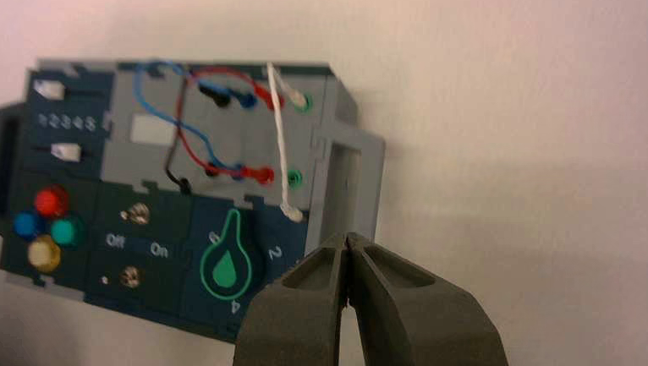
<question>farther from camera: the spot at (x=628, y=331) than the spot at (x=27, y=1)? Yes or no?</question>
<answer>No</answer>
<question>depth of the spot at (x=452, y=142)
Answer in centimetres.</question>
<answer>32.1 centimetres</answer>
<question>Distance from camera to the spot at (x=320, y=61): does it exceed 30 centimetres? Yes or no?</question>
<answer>Yes</answer>
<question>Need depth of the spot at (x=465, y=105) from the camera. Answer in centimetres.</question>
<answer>32.0 centimetres</answer>
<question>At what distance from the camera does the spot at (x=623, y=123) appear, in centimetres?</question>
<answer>28.4 centimetres</answer>
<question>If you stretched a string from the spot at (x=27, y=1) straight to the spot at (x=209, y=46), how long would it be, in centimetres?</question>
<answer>29.9 centimetres</answer>
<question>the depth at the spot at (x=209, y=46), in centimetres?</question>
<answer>39.8 centimetres</answer>
